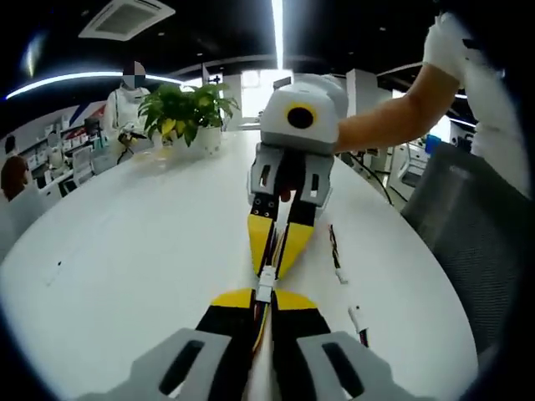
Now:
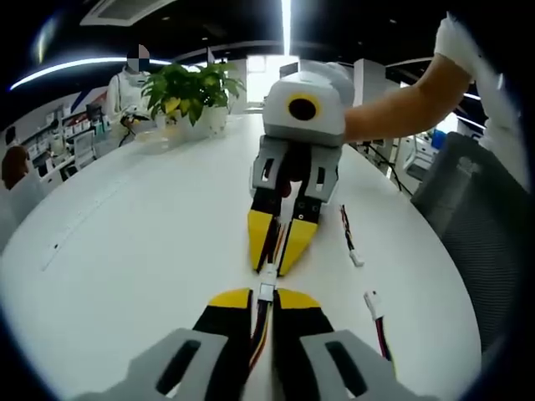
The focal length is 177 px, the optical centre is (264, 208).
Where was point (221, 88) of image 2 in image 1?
[216, 108]
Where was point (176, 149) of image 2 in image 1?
[174, 169]
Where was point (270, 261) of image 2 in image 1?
moved
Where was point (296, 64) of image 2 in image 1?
[289, 78]
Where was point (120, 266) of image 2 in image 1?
[124, 286]
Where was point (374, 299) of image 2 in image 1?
[357, 313]
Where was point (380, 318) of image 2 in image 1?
[364, 330]
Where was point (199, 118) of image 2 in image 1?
[194, 138]
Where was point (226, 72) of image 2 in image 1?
[220, 91]
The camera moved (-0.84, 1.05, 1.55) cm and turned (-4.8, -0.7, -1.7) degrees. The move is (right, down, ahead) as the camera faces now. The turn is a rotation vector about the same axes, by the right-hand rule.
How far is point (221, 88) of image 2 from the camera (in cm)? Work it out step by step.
Match in image 1: (216, 108)
Lens distortion: too large to triangulate
Depth by eye: about 49.9 cm
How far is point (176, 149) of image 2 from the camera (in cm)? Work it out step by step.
Match in image 1: (174, 169)
Lens distortion: too large to triangulate
Depth by eye: about 49.0 cm
